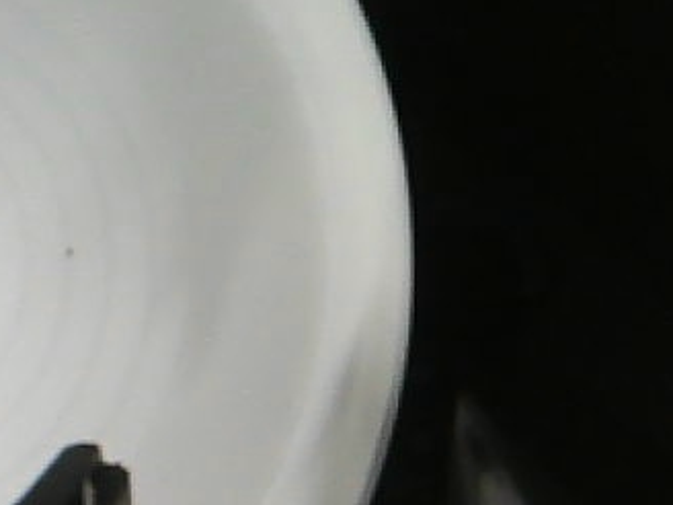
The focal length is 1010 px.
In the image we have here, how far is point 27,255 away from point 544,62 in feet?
0.290

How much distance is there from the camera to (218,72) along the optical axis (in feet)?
0.507

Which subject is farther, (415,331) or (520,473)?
(415,331)

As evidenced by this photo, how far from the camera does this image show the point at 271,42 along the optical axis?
15.0cm

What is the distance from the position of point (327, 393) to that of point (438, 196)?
3.9 centimetres

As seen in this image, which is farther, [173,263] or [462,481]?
[173,263]

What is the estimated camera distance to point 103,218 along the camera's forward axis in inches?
6.24

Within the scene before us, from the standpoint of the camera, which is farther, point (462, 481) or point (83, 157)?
point (83, 157)

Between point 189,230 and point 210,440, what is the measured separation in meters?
0.032

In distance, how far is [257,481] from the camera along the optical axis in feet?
0.485

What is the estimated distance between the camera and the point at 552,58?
0.536 ft

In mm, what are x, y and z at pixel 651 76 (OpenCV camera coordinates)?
(49, -27, 162)

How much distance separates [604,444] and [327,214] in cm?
5.6

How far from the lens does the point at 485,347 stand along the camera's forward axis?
162 millimetres

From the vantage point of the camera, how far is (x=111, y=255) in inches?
6.24

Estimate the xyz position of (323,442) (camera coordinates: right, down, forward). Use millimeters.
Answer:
(-2, 27, 144)

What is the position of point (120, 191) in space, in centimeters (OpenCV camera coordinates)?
(-3.4, -1.0, 15.8)

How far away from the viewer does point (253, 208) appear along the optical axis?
0.154 meters

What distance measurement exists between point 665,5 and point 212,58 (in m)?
0.072

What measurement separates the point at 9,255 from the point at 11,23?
0.038 meters

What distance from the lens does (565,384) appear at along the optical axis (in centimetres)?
16.0
